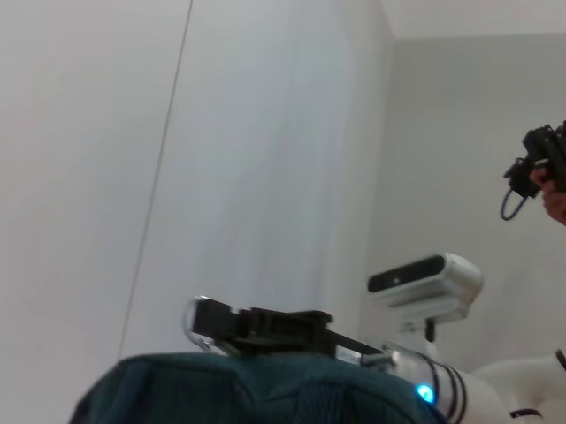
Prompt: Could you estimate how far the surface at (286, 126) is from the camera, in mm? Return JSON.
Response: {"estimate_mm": 1021}

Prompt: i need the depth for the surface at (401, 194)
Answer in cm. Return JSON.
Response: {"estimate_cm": 160.8}

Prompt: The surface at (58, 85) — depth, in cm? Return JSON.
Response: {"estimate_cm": 53.9}

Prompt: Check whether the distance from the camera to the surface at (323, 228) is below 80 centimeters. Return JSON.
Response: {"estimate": false}

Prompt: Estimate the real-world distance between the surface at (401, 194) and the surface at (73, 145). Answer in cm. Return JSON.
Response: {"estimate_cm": 119.8}

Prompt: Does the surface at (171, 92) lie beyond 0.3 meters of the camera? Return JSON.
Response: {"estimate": true}

